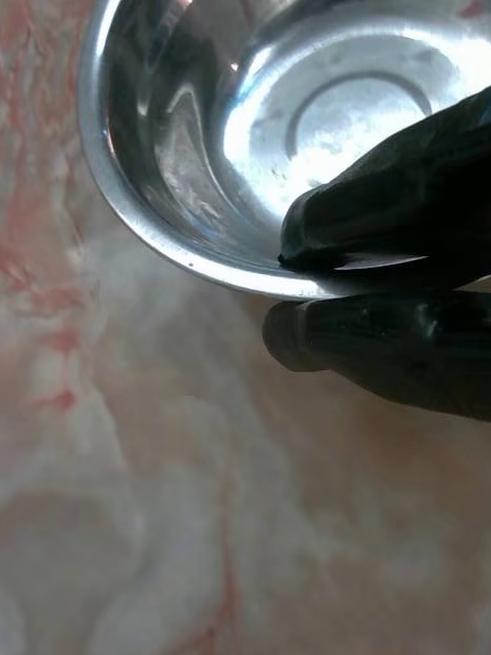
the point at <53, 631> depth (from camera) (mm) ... 147
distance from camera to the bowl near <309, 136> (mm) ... 139
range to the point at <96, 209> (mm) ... 179
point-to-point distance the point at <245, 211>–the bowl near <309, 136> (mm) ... 32
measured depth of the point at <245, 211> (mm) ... 142
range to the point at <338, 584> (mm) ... 120
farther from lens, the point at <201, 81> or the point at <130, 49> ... point at <201, 81>
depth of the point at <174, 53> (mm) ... 134
